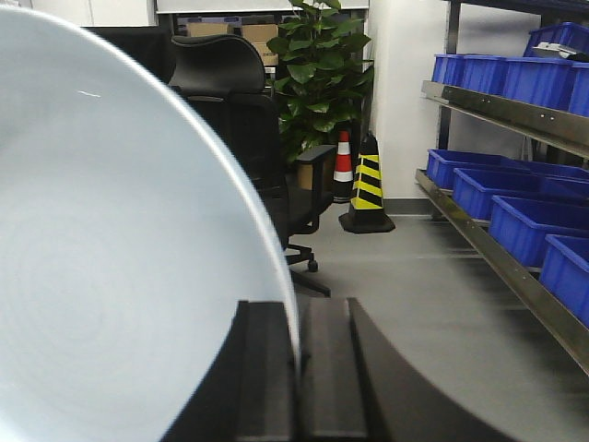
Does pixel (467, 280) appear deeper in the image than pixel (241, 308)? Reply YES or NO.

YES

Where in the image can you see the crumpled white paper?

no crumpled white paper in this image

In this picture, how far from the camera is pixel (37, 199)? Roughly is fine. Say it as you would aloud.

sixteen centimetres

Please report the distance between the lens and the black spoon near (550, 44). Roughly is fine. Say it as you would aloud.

not in view

